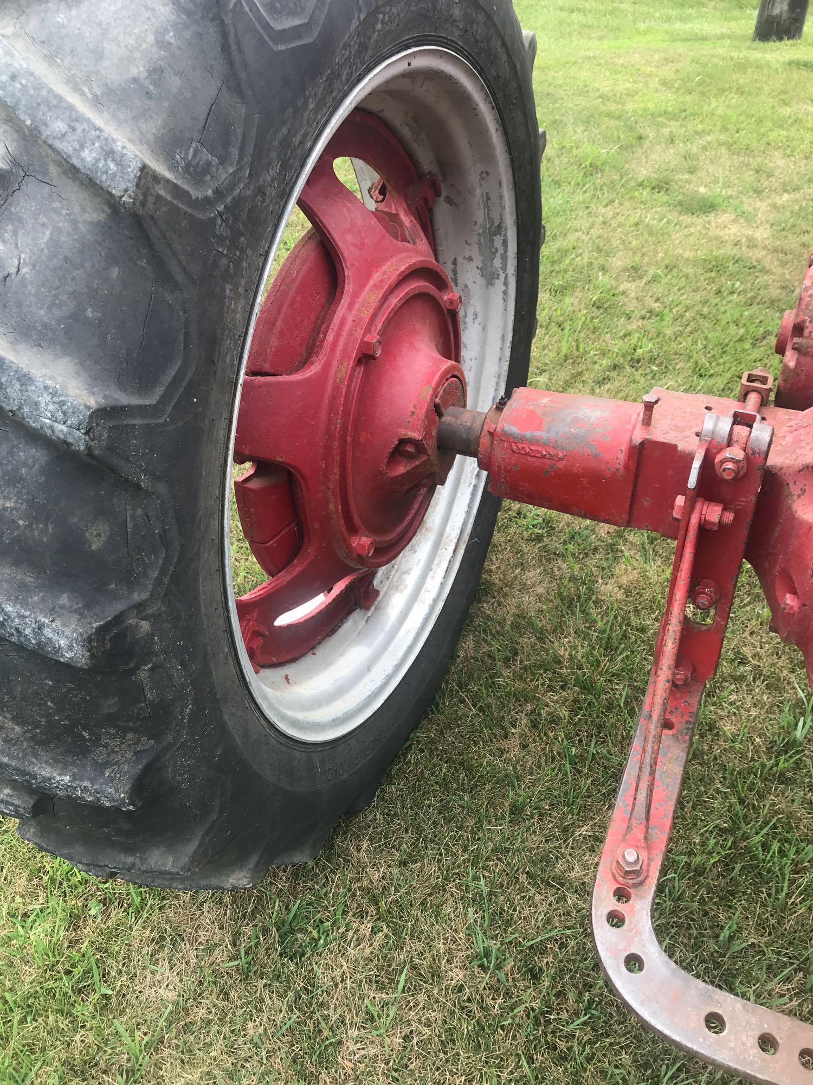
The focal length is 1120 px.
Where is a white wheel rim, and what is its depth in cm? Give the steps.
Pixel: (483, 285)
Endpoints: (348, 730), (467, 63)
Size in pixels = √((467 - 348)² + (730 - 63)²) = 678 px
Physical size ≈ 104.5 cm
Distance = focal length · physical size / size in pixels = 1120 · 104.5 / 678 = 172.6 cm
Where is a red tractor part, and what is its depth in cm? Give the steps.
Pixel: (342, 397)
Endpoints: (295, 657), (390, 132)
Size in pixels = √((390 - 295)² + (657 - 132)²) = 534 px
Physical size ≈ 71.2 cm
Distance = focal length · physical size / size in pixels = 1120 · 71.2 / 534 = 149.3 cm
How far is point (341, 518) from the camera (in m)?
1.526
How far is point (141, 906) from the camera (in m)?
1.677
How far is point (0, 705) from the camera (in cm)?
114.7
